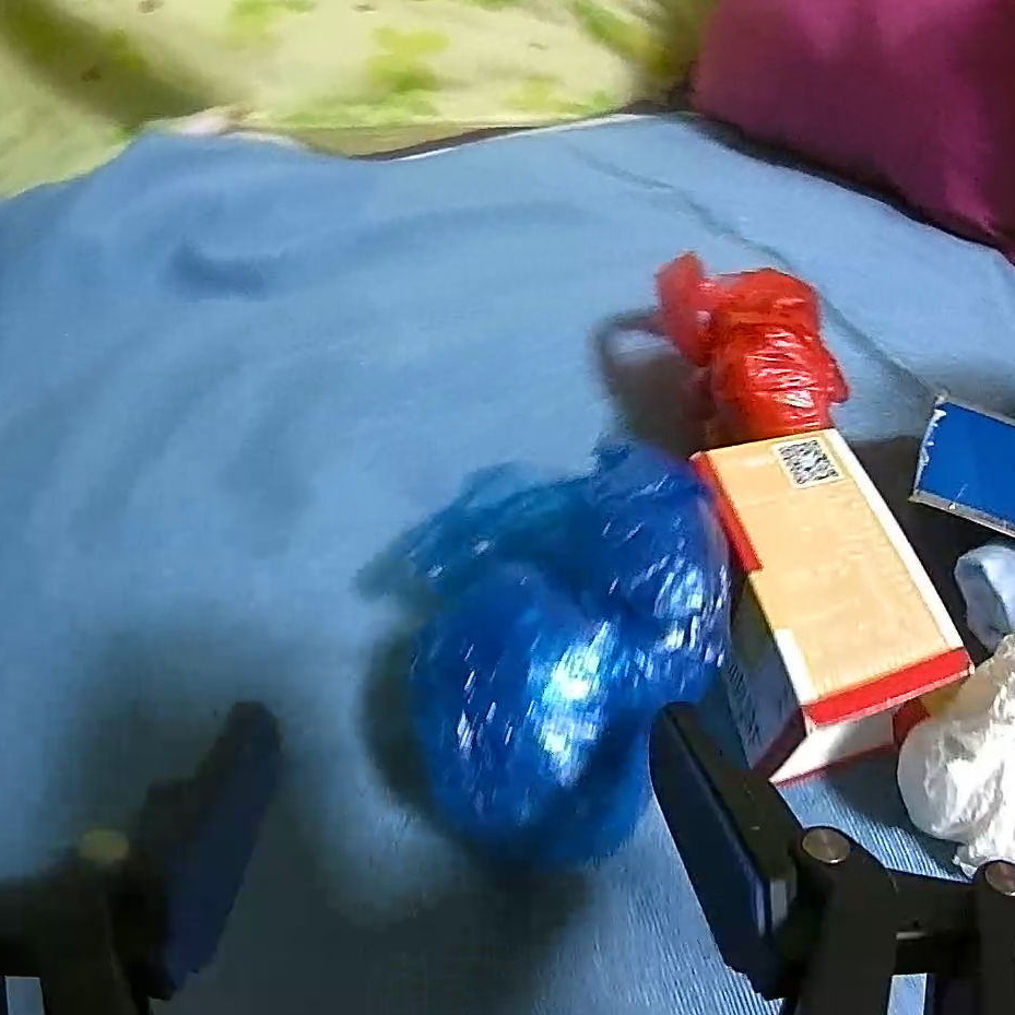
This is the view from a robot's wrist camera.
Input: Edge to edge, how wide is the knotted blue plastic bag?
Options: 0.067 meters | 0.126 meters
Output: 0.067 meters
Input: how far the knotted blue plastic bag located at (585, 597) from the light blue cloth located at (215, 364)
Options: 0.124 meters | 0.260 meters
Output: 0.260 meters
